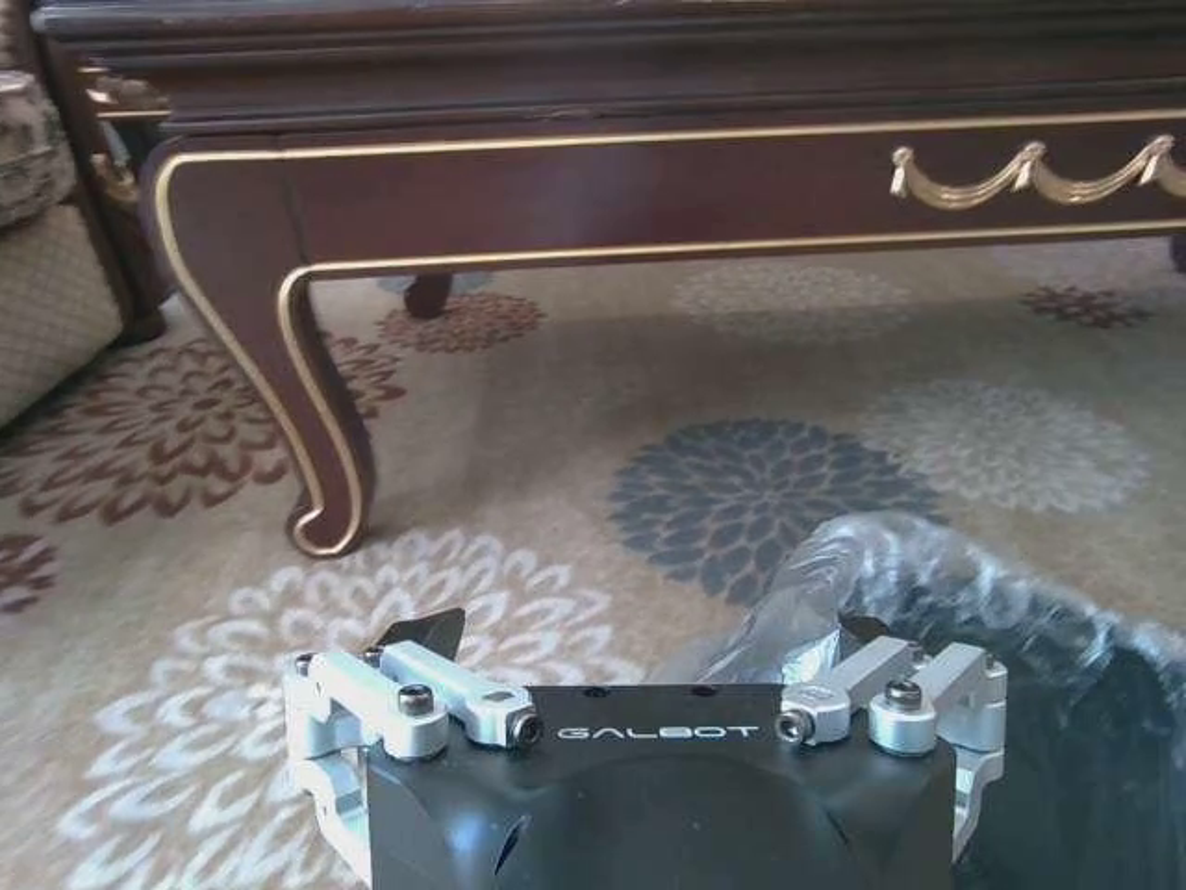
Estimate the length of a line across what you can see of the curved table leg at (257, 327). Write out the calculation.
Physical span ~ 41.4 cm
Endpoints: (198, 139), (329, 555)
Span in pixels = sqrt((329 - 198)**2 + (555 - 139)**2) = 436 px
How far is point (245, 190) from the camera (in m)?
0.585
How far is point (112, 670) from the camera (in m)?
0.659
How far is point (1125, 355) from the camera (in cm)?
114.4
